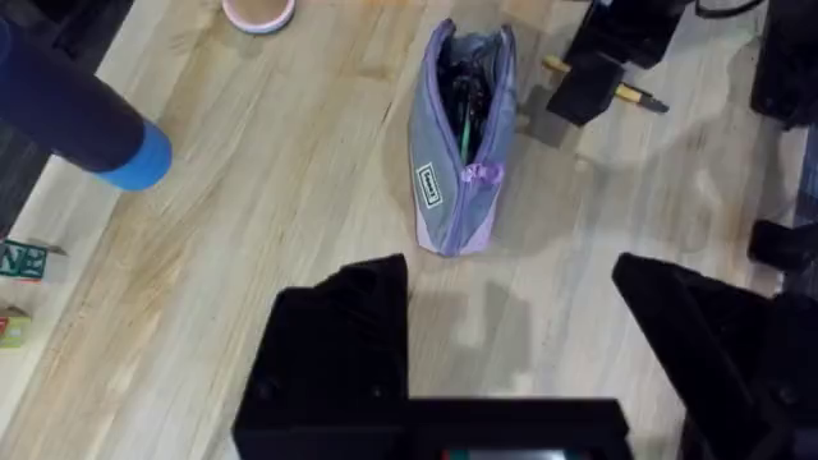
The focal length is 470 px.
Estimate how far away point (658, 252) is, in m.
0.487
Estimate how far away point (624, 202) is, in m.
0.497
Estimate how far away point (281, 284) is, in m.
0.470
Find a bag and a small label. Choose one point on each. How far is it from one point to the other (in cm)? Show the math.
Bag: pixel (469, 61), depth: about 48.7 cm
Small label: pixel (432, 198), depth: about 43.8 cm
Offset across the image: about 15.3 cm
Depth offset = 48.7 - 43.8 = 4.9 cm
Straight-line distance = sqrt(offset across the image^2 + depth offset^2) = sqrt(15.3^2 + 4.9^2) = 16.1 cm
